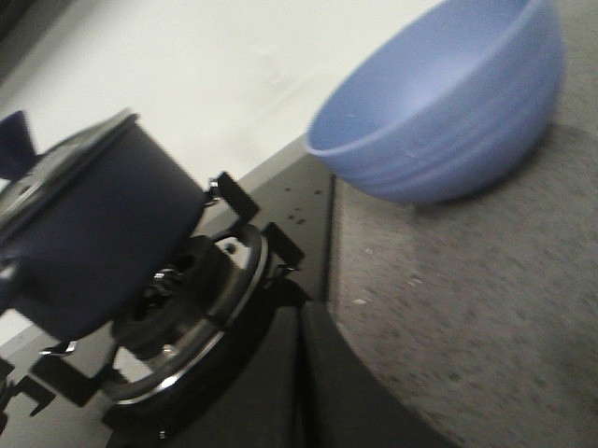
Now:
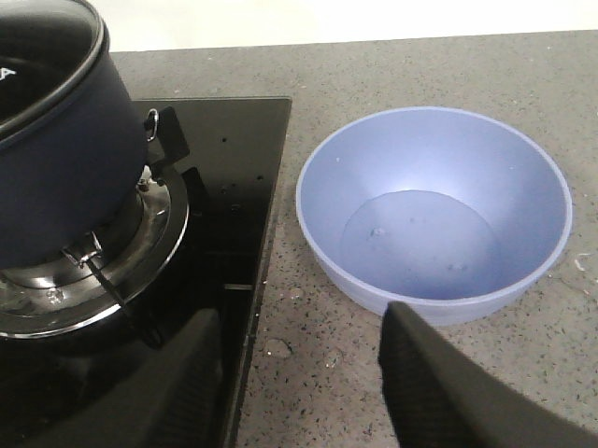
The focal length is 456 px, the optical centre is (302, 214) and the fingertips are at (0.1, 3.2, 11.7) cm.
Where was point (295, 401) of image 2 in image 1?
[387, 327]
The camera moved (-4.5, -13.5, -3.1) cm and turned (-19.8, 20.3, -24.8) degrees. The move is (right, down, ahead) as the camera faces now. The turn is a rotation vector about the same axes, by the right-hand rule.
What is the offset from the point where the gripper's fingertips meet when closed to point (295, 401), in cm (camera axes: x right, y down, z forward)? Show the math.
Match in image 1: (387, 327)
Lens distortion: small
Without the rotation = (387, 327) rotated by (19.8, -20.3, 24.8) degrees = (206, 160)
Parallax in y = 160 - 401 = -241 px
Pixels from centre = 160 - 214 = -54 px
Depth = (focal length · move down - pixels from centre · move ahead) / parallax = (456 · (-13.5) - (-54) · (-3.1)) / (-241) = (-6156 - 167.4) / (-241) = -6323.4 / (-241) = 26.2 cm
Right of the camera = (x - centre x) · depth / focal length = (295 - 302) · 26.2 / 456 = -0.4 cm
Down from the camera = (y - centre y) · depth / focal length = (401 - 214) · 26.2 / 456 = 10.7 cm
From the fingertips = (right, down, depth) - fingertips = (-0.4, 10.7, 26.2) - (0.1, 3.2, 11.7) = (-0.5, 7.5, 14.5) cm
Between the fingers? no
